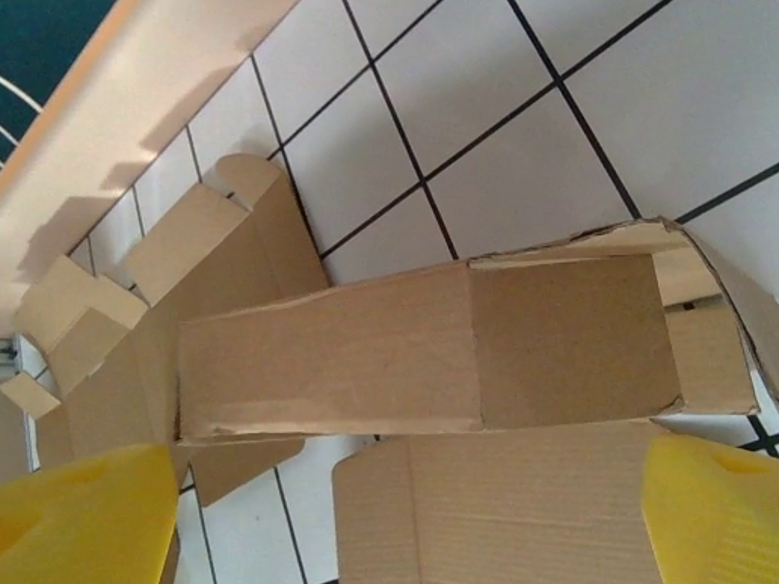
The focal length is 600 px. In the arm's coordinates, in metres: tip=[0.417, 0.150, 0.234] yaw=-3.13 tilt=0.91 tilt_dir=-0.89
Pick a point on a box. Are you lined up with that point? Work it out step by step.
Box: at (622, 322)
Going straight down, the gripper lands at: (620, 427)
Offset right in the picture ≈ 0.002 m
Offset up in the picture ≈ 0.030 m
Picture right, in the arm's axes = (cos(yaw), sin(yaw)) = (cos(-3.13), sin(-3.13)) = (-1.000, -0.012)
Picture up, in the arm's axes = (-sin(yaw), cos(yaw)) = (0.012, -1.000)
Move = offset right × picture right + offset up × picture up = 0.002 × (-1.000, -0.012) + 0.030 × (0.012, -1.000) = (-0.002, -0.030) m
Goal = tip + move = (0.417, 0.150) + (-0.002, -0.030) = (0.415, 0.120) m
Distance to move = √((-0.002)² + (-0.030)²) = 0.030 m
Lined up (within 0.02 m)? 0.030 ≥ 0.02, so no
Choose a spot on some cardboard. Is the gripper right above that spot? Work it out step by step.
Cardboard: at (511, 519)
Going straight down, the gripper lands at: (620, 427)
Offset right in the picture ≈ -0.105 m
Offset up in the picture ≈ -0.060 m
Picture right, in the arm's axes = (cos(yaw), sin(yaw)) = (cos(-3.13), sin(-3.13)) = (-1.000, -0.012)
Picture up, in the arm's axes = (-sin(yaw), cos(yaw)) = (0.012, -1.000)
Move = offset right × picture right + offset up × picture up = -0.105 × (-1.000, -0.012) + (-0.060) × (0.012, -1.000) = (0.104, 0.061) m
Goal = tip + move = (0.417, 0.150) + (0.104, 0.061) = (0.521, 0.211) m
Distance to move = √(0.104² + 0.061²) = 0.121 m
Lined up (within 0.02 m)? 0.121 ≥ 0.02, so no
